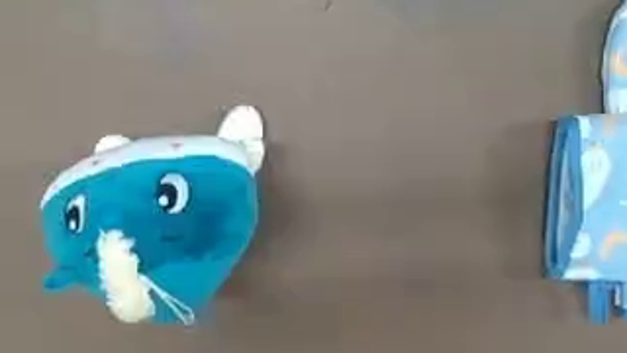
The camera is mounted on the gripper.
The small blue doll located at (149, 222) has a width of 136 millimetres.
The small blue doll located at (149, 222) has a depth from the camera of 438 millimetres.
